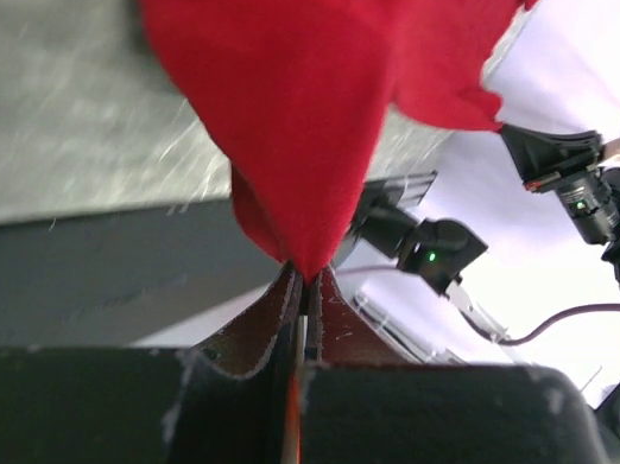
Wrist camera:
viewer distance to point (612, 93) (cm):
68.0
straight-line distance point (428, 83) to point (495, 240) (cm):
43.2
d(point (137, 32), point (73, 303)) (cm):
15.4
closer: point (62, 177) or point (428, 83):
point (62, 177)
